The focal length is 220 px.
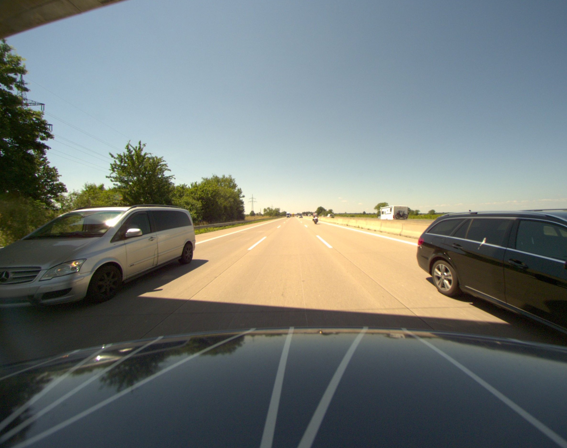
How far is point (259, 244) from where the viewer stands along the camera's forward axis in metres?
12.7

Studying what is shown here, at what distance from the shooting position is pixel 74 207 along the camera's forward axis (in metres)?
29.8

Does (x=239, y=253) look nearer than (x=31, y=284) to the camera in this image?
No

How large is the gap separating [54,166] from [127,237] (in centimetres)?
4297

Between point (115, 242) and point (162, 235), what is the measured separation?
159cm

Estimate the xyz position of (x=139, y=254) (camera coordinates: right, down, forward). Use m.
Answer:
(-3.33, 0.69, 5.22)

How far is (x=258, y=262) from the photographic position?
7.93m

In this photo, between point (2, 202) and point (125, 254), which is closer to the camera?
point (125, 254)

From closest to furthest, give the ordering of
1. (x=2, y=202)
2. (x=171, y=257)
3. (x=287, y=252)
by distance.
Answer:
(x=171, y=257)
(x=287, y=252)
(x=2, y=202)

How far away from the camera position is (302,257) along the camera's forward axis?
8484 millimetres

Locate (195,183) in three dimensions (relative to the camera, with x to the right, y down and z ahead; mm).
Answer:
(-13874, -6386, 35026)

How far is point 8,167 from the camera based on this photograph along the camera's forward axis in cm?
1637

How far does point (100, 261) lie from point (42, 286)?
0.82 meters

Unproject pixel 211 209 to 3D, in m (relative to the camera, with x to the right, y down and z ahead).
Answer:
(-11.52, -2.27, 35.23)

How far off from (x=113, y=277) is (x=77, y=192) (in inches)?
1436

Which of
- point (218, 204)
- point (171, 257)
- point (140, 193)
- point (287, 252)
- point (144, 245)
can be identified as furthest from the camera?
point (218, 204)

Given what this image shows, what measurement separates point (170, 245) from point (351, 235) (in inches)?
495

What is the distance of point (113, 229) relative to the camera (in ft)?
19.6

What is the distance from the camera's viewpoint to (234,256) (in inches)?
367

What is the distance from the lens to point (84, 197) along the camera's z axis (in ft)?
99.7

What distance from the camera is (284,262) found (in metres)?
7.62

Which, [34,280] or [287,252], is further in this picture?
[287,252]

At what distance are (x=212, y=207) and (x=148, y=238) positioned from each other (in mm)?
30859
